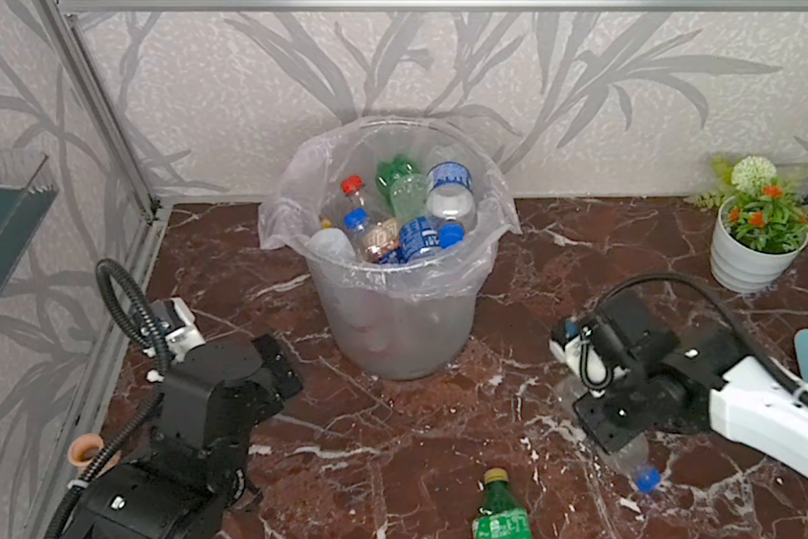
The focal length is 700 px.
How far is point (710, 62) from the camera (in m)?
1.065
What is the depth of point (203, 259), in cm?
115.2
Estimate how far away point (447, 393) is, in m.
0.997
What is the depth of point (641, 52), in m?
1.060
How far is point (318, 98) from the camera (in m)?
1.110
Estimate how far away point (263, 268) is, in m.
1.142
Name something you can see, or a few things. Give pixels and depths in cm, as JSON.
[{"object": "potted plant in white pot", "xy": [763, 225], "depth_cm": 98.9}]
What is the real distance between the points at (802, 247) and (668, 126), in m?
0.291
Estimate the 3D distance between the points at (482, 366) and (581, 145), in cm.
42.6
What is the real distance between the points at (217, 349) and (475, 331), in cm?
54.9
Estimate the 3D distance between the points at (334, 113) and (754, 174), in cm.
65.5
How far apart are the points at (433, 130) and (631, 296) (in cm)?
38.8
